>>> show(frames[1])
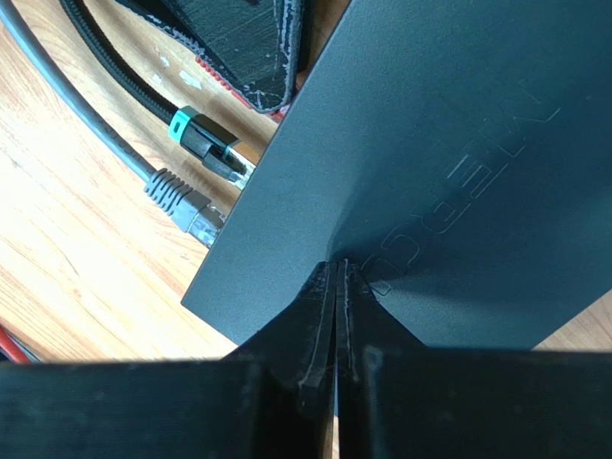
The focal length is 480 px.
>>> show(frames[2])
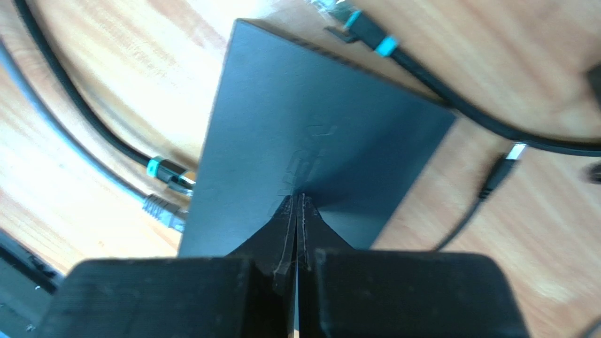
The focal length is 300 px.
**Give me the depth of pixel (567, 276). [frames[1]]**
Roughly 12.6 centimeters.

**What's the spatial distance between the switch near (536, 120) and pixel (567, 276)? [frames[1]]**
Roughly 4.5 centimeters.

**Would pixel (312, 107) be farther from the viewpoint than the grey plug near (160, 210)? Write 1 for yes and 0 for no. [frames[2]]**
0

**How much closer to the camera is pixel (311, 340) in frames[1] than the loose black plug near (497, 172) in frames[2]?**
5.8 centimeters.

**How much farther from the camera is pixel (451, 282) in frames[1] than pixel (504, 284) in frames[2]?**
10.7 centimeters.

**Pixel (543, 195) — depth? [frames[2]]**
Roughly 14.7 centimeters.

